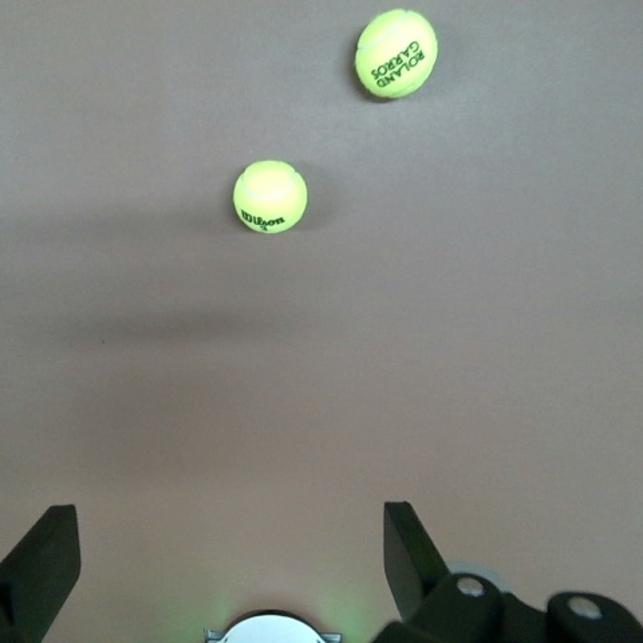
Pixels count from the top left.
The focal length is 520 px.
(1) Current distance from fingertips to the tennis ball at (398, 46)?
Solution: ~39.8cm
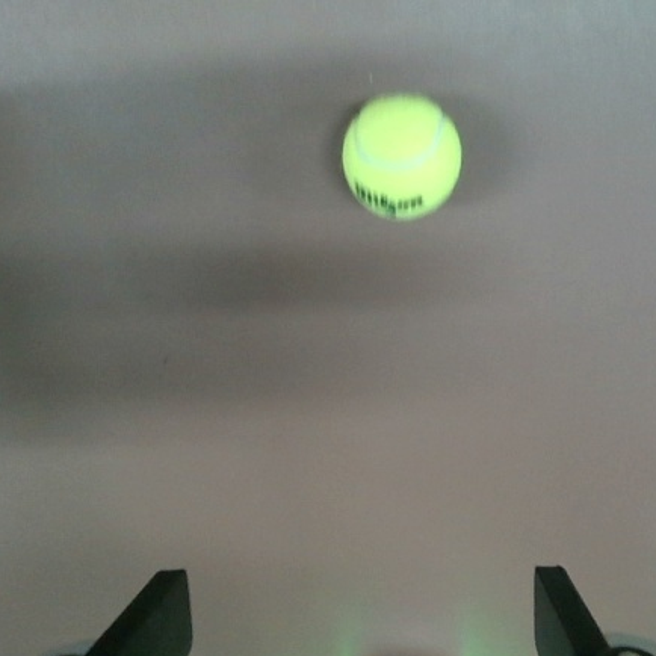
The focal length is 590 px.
(2) Current distance from fingertips to the tennis ball?
Solution: ~22.8cm
